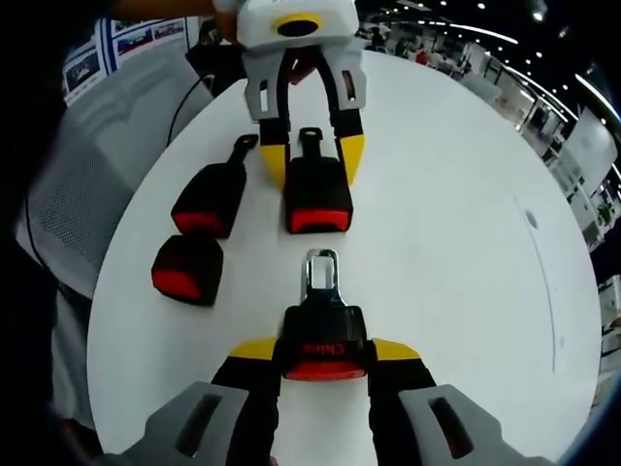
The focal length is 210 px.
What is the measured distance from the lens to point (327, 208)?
150 mm

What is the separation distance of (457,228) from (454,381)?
0.154 meters

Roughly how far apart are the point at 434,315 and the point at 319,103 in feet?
1.187

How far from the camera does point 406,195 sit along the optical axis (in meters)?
0.203

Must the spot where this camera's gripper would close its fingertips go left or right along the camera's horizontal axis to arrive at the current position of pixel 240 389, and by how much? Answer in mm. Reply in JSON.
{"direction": "left", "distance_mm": 31}

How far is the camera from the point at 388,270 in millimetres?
159

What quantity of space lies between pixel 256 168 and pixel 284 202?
62 mm

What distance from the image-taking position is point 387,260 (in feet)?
0.538

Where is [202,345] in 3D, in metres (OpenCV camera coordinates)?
(-0.085, 0.077, 0.121)

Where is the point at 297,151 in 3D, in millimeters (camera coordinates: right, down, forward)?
(-23, -105, 229)

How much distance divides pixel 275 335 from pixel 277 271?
0.160ft

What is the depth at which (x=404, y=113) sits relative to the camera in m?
0.323

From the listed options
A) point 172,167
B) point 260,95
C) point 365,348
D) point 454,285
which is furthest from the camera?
point 172,167

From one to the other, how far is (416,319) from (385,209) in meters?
0.107

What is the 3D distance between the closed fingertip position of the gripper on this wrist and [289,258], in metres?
0.064

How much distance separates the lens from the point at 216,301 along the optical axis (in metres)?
0.139

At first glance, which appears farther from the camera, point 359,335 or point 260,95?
point 260,95

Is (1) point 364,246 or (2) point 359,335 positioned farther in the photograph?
(1) point 364,246

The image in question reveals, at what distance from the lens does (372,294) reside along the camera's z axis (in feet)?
0.489

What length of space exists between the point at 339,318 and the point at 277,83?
0.176 meters

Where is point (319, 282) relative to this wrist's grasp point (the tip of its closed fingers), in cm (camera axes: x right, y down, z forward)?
(-0.2, -3.0, 2.6)

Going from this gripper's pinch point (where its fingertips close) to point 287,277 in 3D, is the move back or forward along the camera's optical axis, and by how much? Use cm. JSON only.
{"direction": "forward", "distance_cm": 2.7}

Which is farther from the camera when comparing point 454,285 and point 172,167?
point 172,167

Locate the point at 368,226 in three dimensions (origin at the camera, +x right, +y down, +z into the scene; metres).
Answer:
(0.046, -0.012, 0.180)

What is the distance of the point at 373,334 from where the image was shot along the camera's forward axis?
0.134m

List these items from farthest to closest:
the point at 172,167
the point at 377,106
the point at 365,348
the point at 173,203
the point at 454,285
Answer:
the point at 377,106, the point at 172,167, the point at 173,203, the point at 454,285, the point at 365,348

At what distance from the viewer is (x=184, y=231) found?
0.149m
